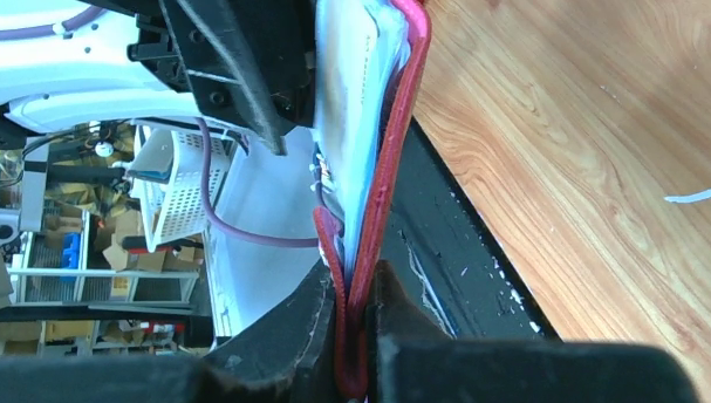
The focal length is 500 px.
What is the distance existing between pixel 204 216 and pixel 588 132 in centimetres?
83.6

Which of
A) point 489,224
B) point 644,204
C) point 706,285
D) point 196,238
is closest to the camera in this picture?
point 706,285

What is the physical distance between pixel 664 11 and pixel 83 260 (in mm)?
4600

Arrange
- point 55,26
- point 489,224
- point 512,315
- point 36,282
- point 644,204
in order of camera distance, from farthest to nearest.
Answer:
point 36,282 → point 55,26 → point 489,224 → point 512,315 → point 644,204

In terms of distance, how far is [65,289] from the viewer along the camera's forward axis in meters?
4.172

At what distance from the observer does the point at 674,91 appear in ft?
0.797

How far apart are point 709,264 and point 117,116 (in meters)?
0.469

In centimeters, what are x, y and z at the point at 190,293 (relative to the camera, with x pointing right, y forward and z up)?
(-140.7, 435.0, -78.5)

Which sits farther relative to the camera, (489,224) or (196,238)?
(196,238)

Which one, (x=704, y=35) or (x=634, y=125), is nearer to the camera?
(x=704, y=35)

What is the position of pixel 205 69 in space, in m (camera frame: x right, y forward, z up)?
(-0.067, 0.229, 0.059)

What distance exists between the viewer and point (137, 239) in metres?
1.028

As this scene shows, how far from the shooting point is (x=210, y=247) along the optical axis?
0.993m

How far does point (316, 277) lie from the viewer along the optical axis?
12.0 cm

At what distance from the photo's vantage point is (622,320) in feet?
0.834

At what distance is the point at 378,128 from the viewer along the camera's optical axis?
0.102m

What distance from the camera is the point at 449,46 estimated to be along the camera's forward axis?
0.406 metres

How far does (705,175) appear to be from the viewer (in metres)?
0.227

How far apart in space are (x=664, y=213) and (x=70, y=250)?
15.217 ft

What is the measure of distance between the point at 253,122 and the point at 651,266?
0.207 m

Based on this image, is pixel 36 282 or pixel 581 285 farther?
pixel 36 282

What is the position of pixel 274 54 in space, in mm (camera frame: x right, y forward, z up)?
(-31, 193, 56)

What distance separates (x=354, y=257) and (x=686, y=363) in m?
0.200
